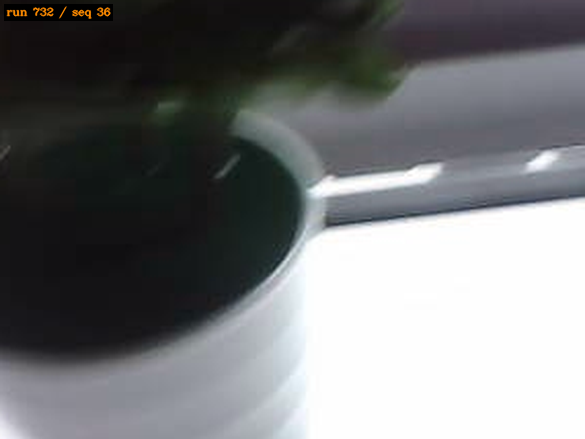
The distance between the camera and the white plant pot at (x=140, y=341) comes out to 32.9cm.
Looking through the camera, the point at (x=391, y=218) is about 56.6cm away.
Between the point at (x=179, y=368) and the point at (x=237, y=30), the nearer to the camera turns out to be the point at (x=237, y=30).
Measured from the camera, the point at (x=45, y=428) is 34.7cm away.
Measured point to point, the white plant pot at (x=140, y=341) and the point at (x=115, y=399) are 2.0cm apart.
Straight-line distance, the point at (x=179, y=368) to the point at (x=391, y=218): 26.4cm.
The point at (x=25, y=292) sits 37.1cm from the camera.
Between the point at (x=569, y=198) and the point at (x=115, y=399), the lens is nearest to the point at (x=115, y=399).
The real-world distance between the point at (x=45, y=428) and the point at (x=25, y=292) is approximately 5.4cm.
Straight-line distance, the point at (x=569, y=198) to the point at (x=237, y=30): 35.1cm.
